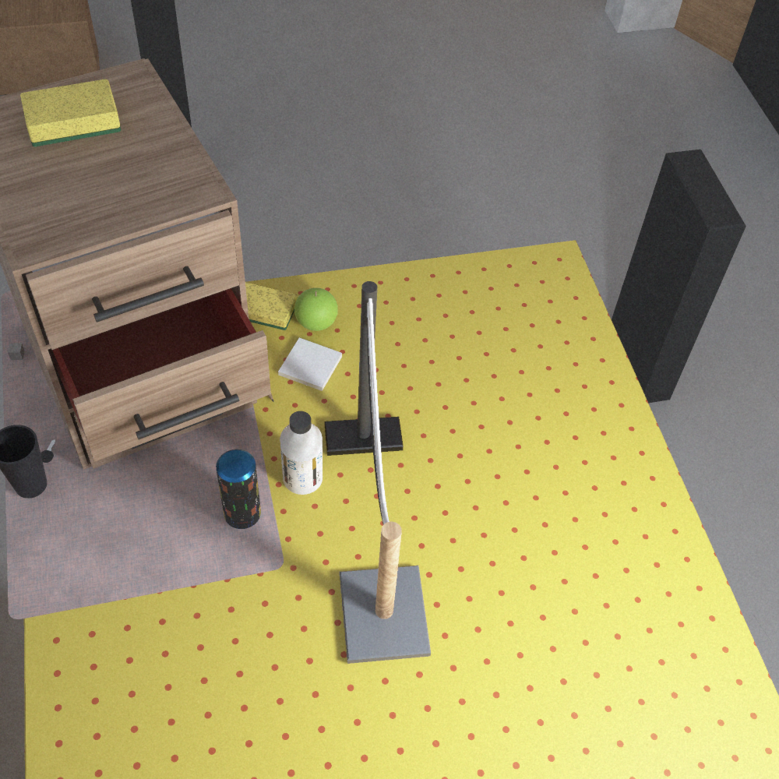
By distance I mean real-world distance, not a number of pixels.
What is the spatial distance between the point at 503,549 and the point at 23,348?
0.82 m

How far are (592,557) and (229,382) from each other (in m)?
0.57

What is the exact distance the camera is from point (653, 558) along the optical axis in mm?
1482

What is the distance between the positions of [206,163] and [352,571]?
1.905ft

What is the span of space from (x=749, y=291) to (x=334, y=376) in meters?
1.85

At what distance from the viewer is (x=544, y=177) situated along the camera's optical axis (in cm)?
334.0

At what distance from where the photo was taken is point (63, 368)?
1327 mm

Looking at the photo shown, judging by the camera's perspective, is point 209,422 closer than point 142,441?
No

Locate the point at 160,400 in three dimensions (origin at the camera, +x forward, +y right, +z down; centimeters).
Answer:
(133.6, -29.5, 1.5)

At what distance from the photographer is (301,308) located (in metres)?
1.67

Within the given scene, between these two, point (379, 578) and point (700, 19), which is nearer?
point (379, 578)

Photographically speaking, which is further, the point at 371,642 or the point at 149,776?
the point at 371,642

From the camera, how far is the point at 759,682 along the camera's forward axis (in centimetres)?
137.8

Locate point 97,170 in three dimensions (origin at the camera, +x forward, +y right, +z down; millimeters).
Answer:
(1298, -365, -274)

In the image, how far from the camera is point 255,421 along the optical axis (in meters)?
1.59

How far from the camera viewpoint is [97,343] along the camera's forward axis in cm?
148.2

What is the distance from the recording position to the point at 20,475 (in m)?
1.44
